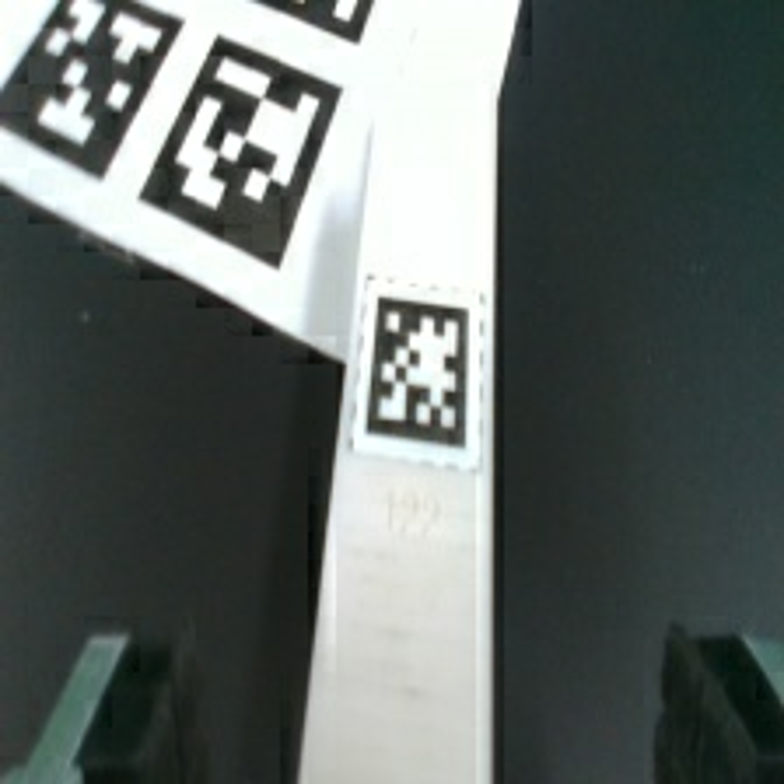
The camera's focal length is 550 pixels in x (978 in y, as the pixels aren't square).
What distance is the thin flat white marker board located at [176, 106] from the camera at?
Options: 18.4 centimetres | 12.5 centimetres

18.4 centimetres

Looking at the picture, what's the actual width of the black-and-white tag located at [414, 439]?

2.5 centimetres

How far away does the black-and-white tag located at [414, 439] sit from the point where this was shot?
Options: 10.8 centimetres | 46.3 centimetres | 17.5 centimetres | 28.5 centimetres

10.8 centimetres

